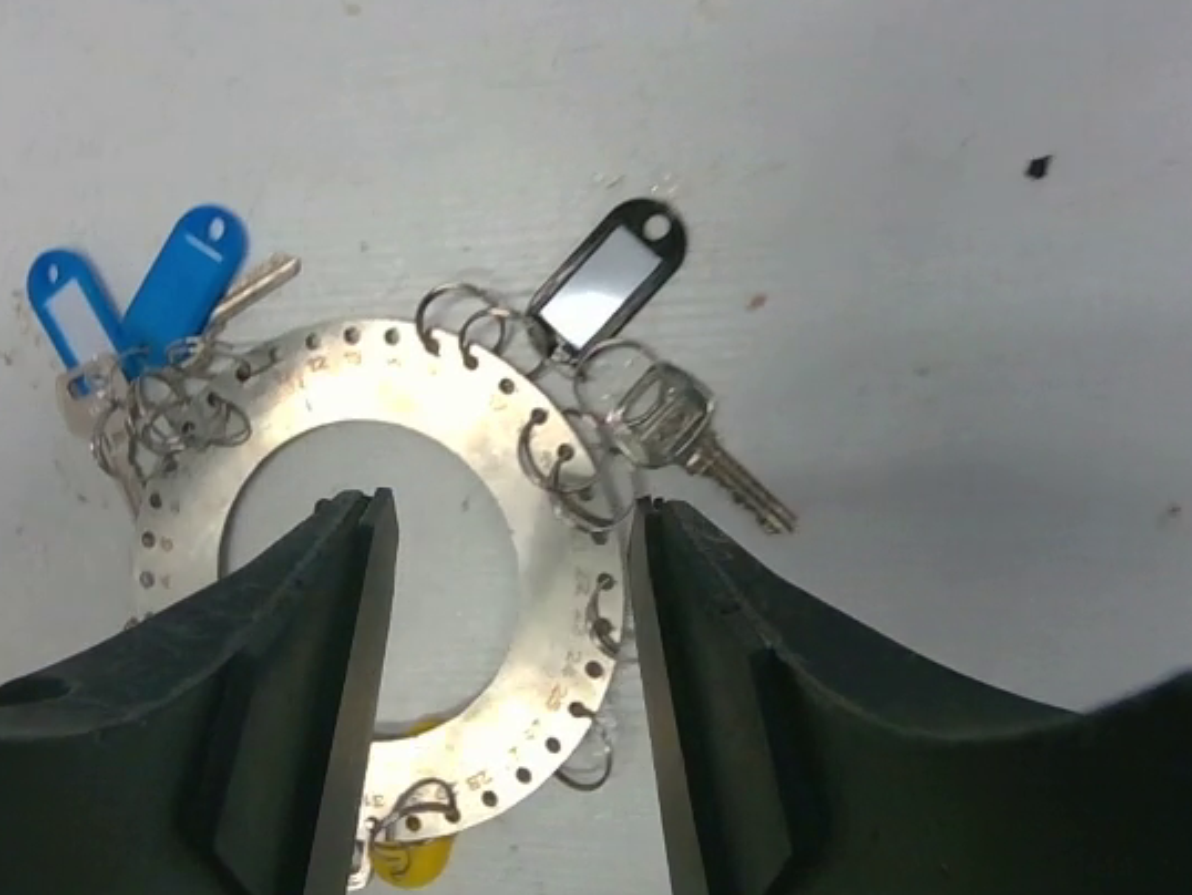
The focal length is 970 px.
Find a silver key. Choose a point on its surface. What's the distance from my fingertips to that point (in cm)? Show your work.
Where the fingertips would meet: at (507, 511), depth ≈ 14.9 cm
Silver key: at (661, 417), depth ≈ 24.2 cm
Forward = object depth - fingertip depth = 24.2 - 14.9 = 9.3 cm
Right of the fingertips ≈ 3.7 cm
Down from the fingertips ≈ -1.2 cm
Total distance = √(forward² + right² + down²) = √(9.3² + 3.7² + (-1.2)²) = 10.1 cm
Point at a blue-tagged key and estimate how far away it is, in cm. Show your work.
Pixel: (204, 251)
Edge pixels: (132, 375), (228, 211)
Apparent span = √((228 - 132)² + (375 - 211)²) = 190 px
Actual span ≈ 5.4 cm
Depth = focal length × actual span / apparent span = 970 × 5.4 / 190 = 27.6 cm
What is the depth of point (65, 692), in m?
0.071
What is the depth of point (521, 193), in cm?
24.8
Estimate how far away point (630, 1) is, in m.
0.241
